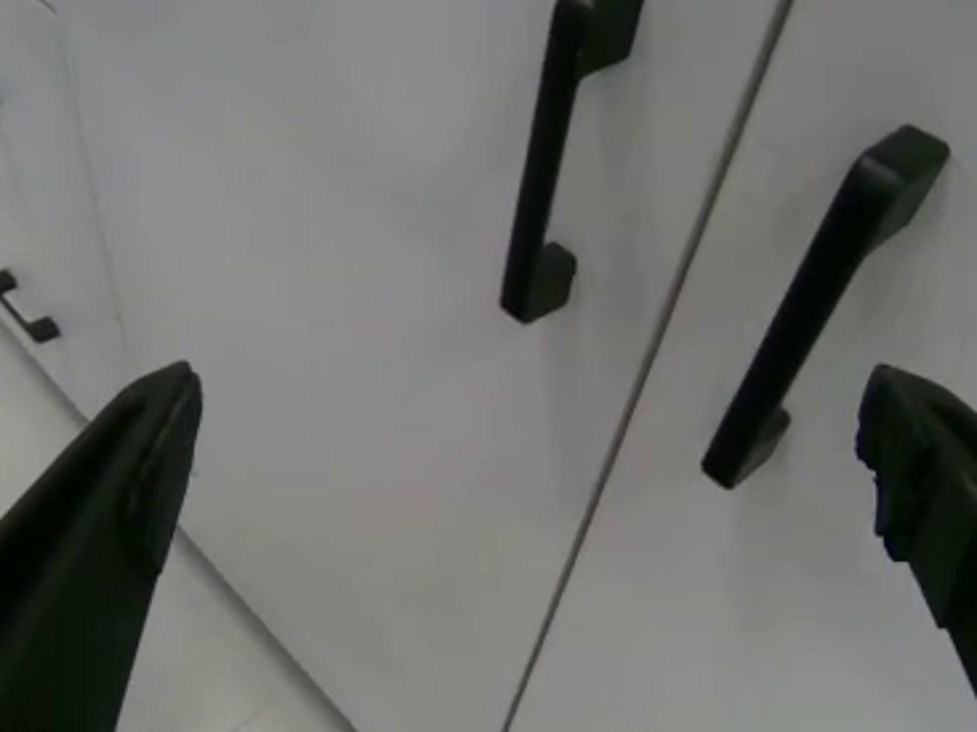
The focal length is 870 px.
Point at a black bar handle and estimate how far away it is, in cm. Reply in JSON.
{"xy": [890, 177], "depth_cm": 16.3}
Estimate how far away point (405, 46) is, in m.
0.27
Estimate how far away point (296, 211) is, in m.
0.37
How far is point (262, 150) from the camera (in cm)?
36.5
